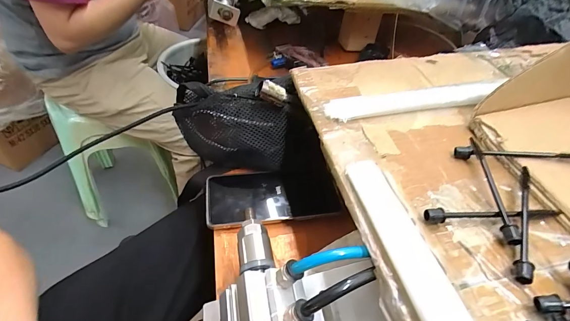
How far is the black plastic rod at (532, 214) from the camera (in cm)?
21.8
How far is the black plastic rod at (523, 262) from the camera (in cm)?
21.5
